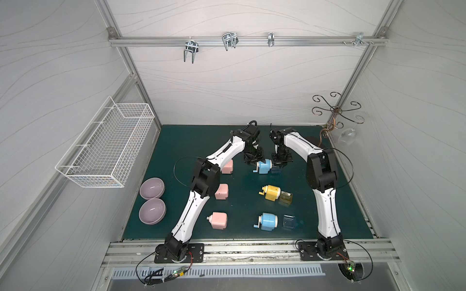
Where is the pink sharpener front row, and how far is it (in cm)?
(218, 220), 77.2 cm
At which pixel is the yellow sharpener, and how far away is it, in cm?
(272, 192), 85.1 cm
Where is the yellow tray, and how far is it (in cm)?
(286, 198), 90.7 cm
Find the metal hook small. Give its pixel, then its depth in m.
(270, 40), 0.801 m
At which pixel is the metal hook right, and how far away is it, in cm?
(359, 38), 77.9 cm
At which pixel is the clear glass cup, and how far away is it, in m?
(348, 136), 0.886 m
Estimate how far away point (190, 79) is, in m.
0.995
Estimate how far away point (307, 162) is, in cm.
61.4
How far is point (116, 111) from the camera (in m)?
0.783
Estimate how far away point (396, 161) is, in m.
0.746
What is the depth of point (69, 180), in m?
0.567
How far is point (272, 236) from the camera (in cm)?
79.5
